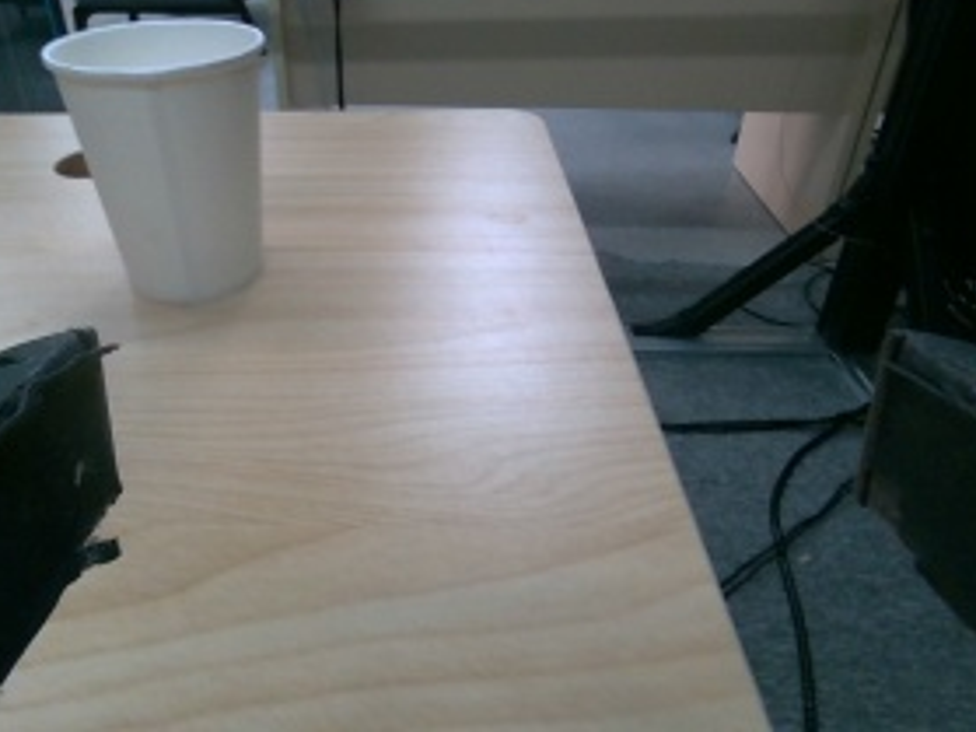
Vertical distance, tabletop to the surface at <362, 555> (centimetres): 0.0
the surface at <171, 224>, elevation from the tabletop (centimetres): 3.5
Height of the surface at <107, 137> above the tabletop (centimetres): 6.8
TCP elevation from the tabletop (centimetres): 8.7
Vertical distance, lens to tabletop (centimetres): 15.2
